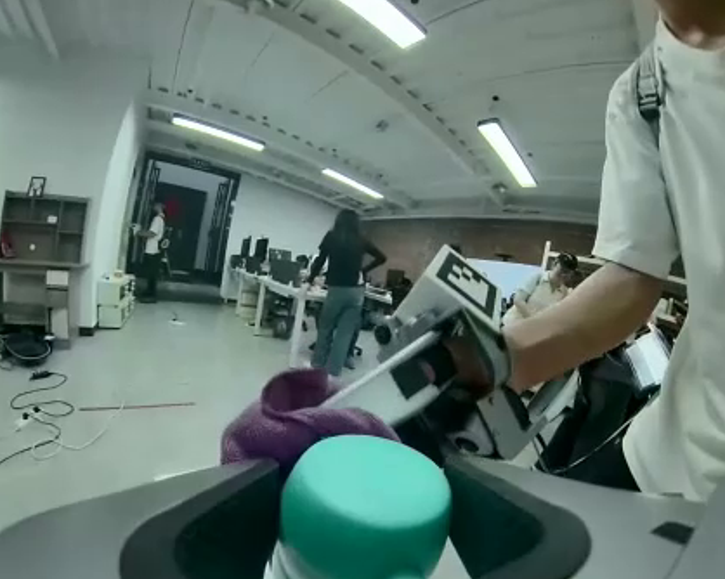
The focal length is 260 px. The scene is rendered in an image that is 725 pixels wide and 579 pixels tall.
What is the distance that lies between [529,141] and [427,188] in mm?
2299

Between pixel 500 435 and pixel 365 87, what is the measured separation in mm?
3138

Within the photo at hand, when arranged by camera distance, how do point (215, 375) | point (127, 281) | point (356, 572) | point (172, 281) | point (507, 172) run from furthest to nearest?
1. point (172, 281)
2. point (507, 172)
3. point (127, 281)
4. point (215, 375)
5. point (356, 572)

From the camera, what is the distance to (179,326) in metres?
2.73

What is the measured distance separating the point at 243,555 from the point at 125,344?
9.383ft

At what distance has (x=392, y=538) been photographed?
0.06 meters

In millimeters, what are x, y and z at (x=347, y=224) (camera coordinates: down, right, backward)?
(-568, -127, -2285)

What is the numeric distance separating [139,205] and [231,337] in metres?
3.46

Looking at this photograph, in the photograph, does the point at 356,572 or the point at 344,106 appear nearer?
the point at 356,572

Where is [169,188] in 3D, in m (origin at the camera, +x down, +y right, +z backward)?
(-1.985, -3.530, -4.168)

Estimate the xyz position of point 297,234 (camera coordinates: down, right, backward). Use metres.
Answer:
(-1.129, -1.313, -5.288)

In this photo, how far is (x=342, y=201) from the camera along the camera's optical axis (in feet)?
18.88

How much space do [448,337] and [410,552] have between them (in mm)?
129

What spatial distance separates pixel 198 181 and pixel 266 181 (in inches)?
51.01

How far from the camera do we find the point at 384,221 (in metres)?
5.88

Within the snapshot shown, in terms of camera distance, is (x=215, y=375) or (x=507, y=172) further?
(x=507, y=172)

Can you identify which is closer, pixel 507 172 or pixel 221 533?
pixel 221 533

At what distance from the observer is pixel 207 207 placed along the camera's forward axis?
459.7cm

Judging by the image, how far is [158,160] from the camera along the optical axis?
3910 millimetres

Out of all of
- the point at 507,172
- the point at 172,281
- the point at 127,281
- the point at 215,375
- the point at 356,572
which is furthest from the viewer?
the point at 172,281

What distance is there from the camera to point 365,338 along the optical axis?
4042 mm

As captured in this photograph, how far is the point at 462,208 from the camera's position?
4.62 m

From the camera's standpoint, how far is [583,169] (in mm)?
2541
